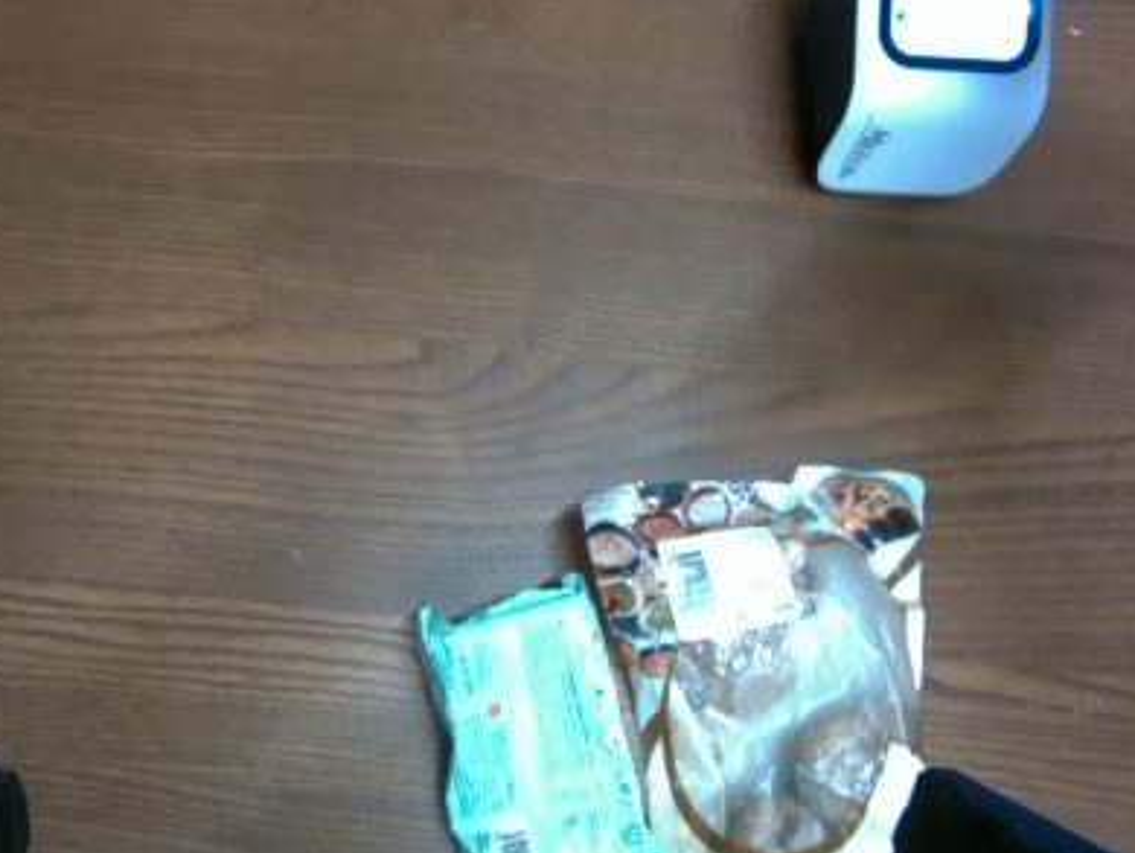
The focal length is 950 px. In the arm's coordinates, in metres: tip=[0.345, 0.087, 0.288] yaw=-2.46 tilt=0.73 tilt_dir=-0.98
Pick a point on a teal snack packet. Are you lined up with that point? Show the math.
Teal snack packet: pixel (545, 813)
Going straight down, the gripper lands at: (382, 751)
Error right in the picture ~ 0.063 m
Error up in the picture ~ -0.021 m
Picture right, in the arm's axes = (cos(yaw), sin(yaw)) = (cos(-2.46), sin(-2.46)) = (-0.777, -0.630)
Picture up, in the arm's axes = (-sin(yaw), cos(yaw)) = (0.630, -0.777)
Move = error right * picture right + error up * picture up = 0.063 * (-0.777, -0.630) + (-0.021) * (0.630, -0.777) = (-0.062, -0.023) m
Target = tip + move = (0.345, 0.087) + (-0.062, -0.023) = (0.283, 0.064) m
Distance to move = sqrt((-0.062)**2 + (-0.023)**2) = 0.066 m
Lined up (within 0.02 m)? 0.066 >= 0.02, so no
